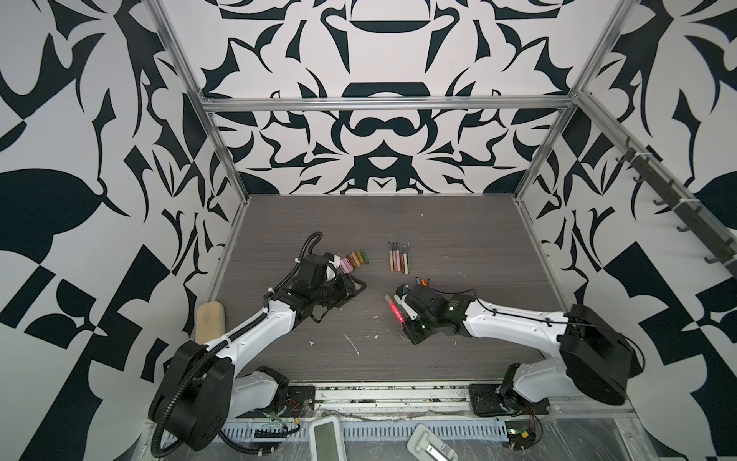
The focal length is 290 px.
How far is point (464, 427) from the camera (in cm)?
72.0
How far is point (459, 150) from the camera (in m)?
1.113
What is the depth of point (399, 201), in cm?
126.3
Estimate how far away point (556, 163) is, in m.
1.040
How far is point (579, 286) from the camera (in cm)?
92.6
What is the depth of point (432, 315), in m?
0.654
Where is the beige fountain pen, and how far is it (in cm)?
(390, 255), 103.6 cm
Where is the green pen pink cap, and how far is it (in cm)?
(409, 259), 102.4 cm
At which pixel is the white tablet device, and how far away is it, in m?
(325, 439), 0.667 m
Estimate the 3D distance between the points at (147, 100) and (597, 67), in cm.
124.8
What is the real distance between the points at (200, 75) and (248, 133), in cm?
21.4
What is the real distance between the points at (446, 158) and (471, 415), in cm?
86.0
